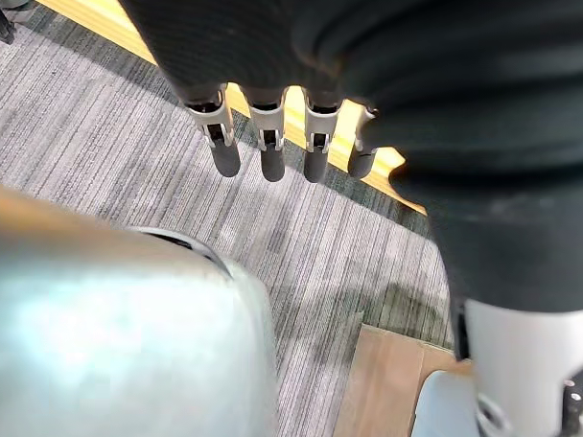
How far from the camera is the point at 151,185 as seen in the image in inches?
19.65

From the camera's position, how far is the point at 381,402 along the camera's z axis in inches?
20.53

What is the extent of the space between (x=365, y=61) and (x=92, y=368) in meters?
0.13

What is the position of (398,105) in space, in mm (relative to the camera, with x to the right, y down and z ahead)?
(24, -25, 63)

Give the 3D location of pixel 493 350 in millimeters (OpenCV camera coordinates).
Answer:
(53, 35, 74)

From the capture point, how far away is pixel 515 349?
69 millimetres

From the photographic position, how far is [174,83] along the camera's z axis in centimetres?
10.0

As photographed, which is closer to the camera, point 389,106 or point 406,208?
point 389,106

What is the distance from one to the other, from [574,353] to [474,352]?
0.076ft

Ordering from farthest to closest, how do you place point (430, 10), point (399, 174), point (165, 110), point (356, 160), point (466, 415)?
1. point (165, 110)
2. point (466, 415)
3. point (356, 160)
4. point (399, 174)
5. point (430, 10)

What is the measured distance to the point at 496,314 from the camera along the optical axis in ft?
0.22

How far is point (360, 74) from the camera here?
0.07m

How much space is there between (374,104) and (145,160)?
1.676ft

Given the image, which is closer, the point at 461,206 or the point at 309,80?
the point at 461,206

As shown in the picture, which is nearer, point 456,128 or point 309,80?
point 456,128

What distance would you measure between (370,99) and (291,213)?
0.50 metres

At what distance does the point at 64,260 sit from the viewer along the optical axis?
10.7 centimetres

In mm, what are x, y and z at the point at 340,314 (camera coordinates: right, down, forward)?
(97, 190, 564)

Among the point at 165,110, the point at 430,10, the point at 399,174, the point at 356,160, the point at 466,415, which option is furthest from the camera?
the point at 165,110

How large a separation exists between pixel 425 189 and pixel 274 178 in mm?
136

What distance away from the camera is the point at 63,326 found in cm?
9.9

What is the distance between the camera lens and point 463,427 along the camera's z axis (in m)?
0.38

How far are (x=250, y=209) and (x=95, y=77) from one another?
0.33 metres
